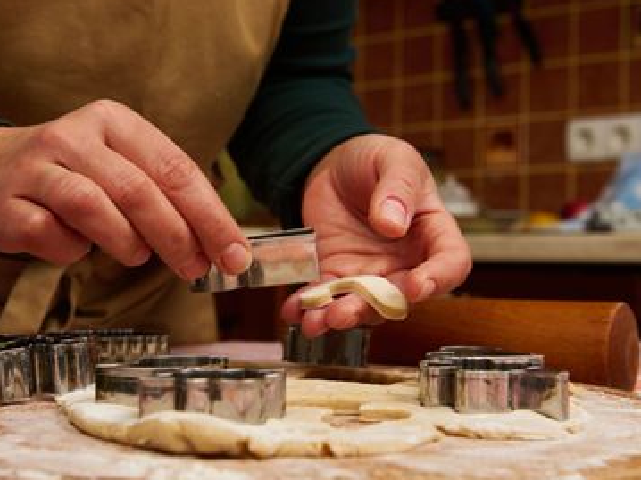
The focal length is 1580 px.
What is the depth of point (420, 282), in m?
1.017
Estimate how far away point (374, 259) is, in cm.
112.1
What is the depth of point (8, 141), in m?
0.901
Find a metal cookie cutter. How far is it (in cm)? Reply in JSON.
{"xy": [43, 361], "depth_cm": 90.6}
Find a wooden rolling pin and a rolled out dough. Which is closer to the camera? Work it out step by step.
Wooden rolling pin: pixel (520, 329), depth: about 103.2 cm
Rolled out dough: pixel (311, 425), depth: about 79.3 cm
Compare the depths: 79.3 < 103.2
Closer to the camera: rolled out dough
